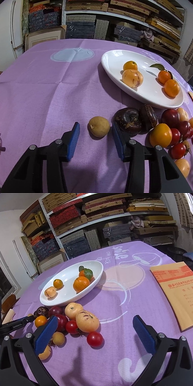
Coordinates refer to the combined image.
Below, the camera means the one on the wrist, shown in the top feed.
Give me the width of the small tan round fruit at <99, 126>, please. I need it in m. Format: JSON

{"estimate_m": 0.028}

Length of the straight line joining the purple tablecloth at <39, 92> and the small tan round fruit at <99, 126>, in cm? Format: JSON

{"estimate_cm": 14.1}

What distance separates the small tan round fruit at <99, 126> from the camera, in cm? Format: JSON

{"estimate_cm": 10.9}

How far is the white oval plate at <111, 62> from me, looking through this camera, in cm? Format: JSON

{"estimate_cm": 23.3}

